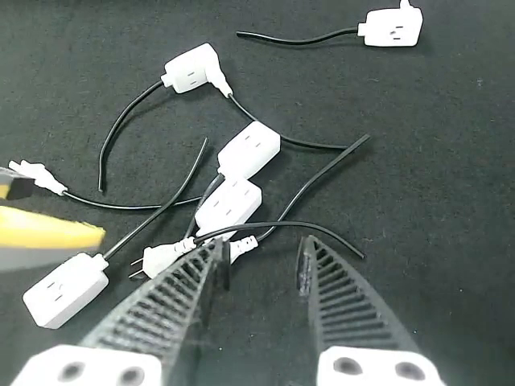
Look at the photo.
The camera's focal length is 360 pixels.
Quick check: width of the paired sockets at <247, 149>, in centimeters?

Just about 3.3 cm.

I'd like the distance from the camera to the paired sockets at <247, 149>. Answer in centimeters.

29.0 cm or so.

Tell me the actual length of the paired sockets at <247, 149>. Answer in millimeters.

That's around 54 mm.

